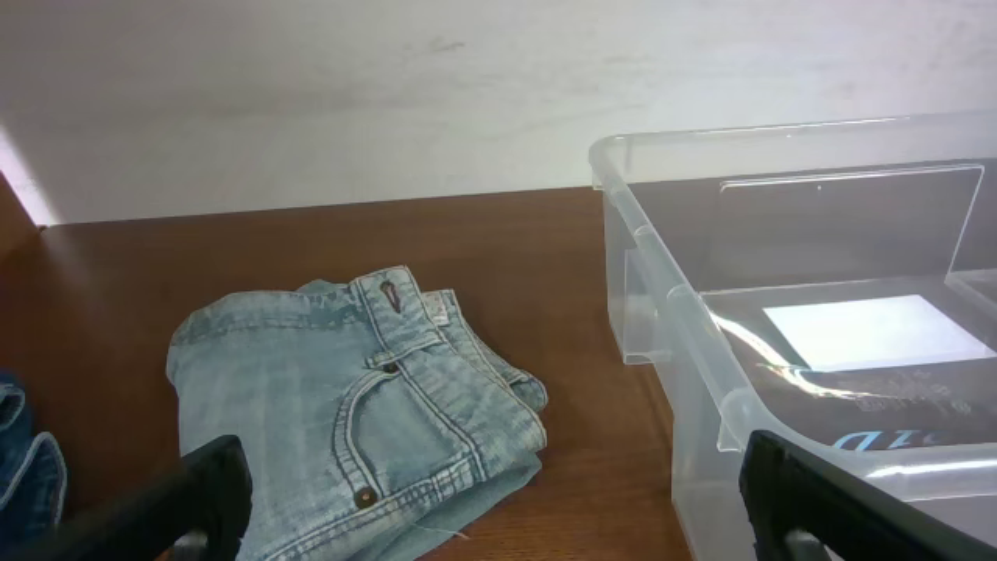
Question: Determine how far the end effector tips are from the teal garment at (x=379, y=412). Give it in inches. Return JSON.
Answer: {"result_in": 8.2}

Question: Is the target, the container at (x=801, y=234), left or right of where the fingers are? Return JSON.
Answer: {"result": "right"}

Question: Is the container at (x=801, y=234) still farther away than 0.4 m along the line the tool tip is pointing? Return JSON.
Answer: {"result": false}

